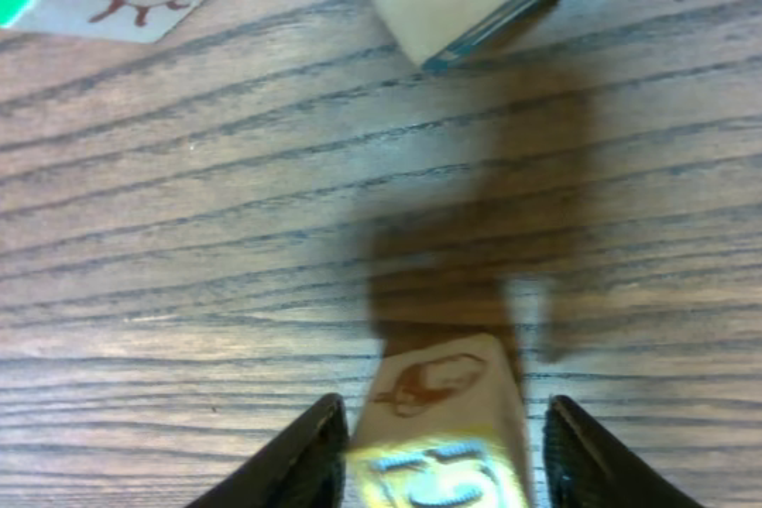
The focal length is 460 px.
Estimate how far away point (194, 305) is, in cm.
11.2
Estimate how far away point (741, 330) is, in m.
0.099
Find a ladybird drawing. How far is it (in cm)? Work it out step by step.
Location: (433, 380)
Edges: (388, 403), (479, 358)
Apparent span = √((479 - 388)² + (403 - 358)²) = 102 px
Physical span ≈ 2.1 cm
Depth = focal length · physical span / apparent span = 460 · 2.1 / 102 = 9.5 cm
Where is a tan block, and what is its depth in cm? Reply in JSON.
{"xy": [436, 456], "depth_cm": 7.9}
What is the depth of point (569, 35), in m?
0.082
